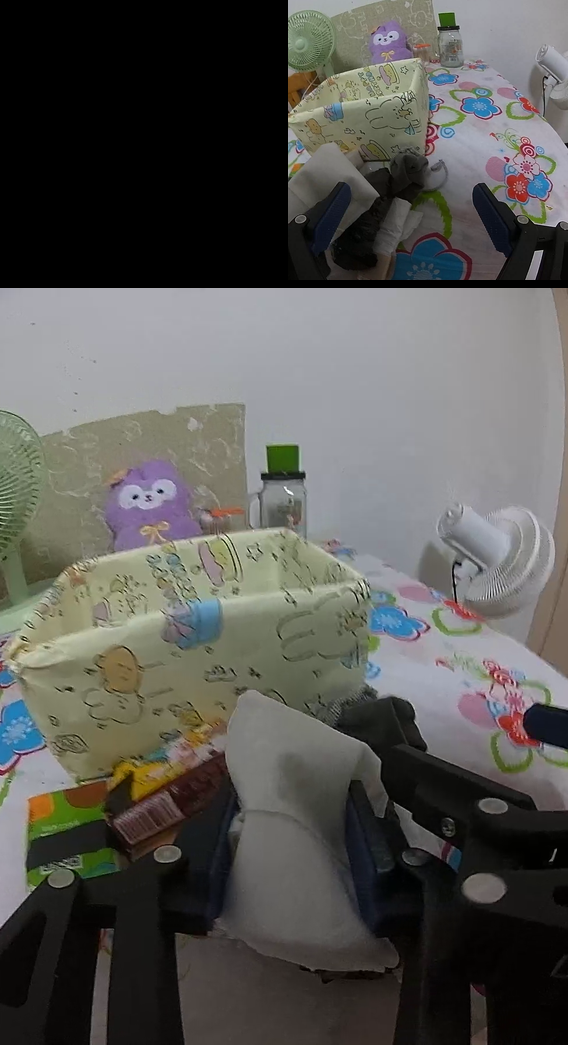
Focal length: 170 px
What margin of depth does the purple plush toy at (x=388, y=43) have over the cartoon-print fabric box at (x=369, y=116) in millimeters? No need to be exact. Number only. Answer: 301
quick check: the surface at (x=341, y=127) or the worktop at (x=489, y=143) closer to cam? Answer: surface at (x=341, y=127)
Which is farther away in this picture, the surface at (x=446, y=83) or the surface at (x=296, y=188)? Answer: surface at (x=446, y=83)
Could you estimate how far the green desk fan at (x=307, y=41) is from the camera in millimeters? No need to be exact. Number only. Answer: 330
